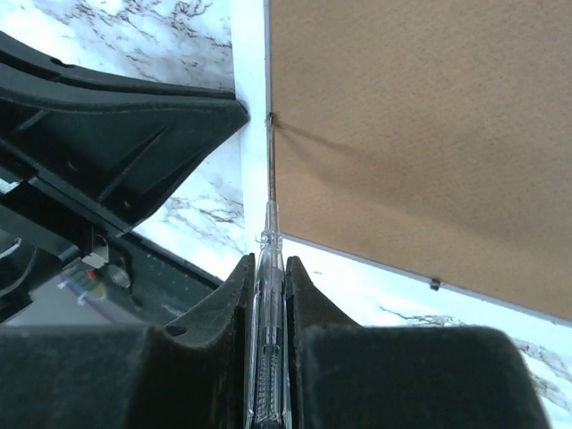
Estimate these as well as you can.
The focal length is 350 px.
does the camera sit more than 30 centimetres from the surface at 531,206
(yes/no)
No.
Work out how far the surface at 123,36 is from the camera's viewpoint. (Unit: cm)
21.7 centimetres.
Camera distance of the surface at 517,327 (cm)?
19.4 centimetres.
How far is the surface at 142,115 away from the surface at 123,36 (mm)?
105 millimetres.
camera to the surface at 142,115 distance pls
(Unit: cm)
15.0 centimetres.
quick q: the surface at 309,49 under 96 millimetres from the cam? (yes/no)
No.
